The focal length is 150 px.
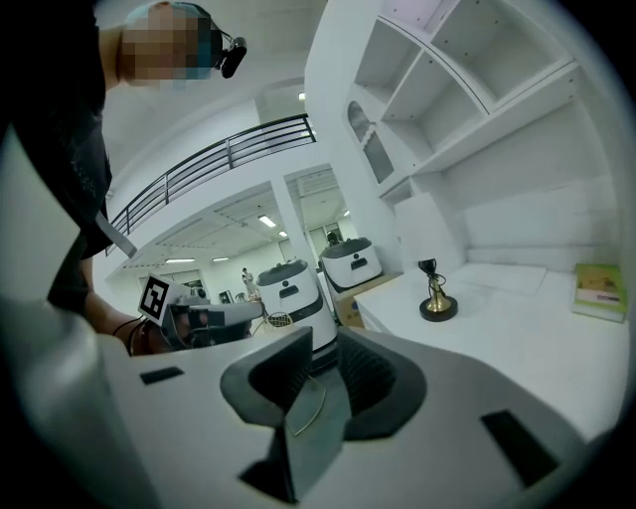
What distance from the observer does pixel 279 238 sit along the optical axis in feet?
16.551

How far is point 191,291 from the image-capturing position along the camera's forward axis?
0.215 m

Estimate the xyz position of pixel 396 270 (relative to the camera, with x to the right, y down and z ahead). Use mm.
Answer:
(734, 163, 1373)

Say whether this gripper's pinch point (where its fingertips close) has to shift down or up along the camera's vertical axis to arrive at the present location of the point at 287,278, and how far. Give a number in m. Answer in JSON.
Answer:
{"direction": "down", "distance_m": 0.158}

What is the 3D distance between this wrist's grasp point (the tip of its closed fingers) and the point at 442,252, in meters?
0.399

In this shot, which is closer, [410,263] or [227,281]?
[410,263]

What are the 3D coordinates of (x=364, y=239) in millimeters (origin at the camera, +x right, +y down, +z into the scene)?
(442, -153, 1489)

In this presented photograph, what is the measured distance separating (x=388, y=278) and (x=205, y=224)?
3.879 meters

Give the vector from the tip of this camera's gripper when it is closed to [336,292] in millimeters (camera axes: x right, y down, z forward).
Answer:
(163, 331, 1357)

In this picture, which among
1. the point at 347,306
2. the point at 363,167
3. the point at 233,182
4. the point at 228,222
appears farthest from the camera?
the point at 228,222

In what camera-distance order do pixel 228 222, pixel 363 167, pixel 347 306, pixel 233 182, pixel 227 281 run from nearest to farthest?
pixel 347 306 < pixel 363 167 < pixel 233 182 < pixel 228 222 < pixel 227 281

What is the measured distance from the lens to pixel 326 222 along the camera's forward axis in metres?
5.028

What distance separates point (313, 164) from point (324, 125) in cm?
62.5

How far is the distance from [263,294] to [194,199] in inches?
92.27

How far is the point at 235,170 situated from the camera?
2150 millimetres

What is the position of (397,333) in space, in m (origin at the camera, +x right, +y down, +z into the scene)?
(0.243, 0.250, 0.412)

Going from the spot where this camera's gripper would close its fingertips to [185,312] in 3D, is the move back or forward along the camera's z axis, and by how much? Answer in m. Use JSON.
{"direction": "forward", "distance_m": 0.070}

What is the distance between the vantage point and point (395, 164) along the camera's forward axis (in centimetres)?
60.4

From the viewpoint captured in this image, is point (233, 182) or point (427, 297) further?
point (233, 182)

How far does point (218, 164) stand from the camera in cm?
230.5

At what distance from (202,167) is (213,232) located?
6.038 feet

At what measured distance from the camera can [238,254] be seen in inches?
198.03

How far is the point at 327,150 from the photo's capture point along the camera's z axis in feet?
6.776

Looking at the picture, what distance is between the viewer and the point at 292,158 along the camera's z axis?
7.222ft

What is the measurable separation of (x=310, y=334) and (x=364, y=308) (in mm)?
669

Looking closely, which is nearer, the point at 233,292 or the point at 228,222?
the point at 228,222

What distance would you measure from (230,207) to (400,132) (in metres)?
3.341
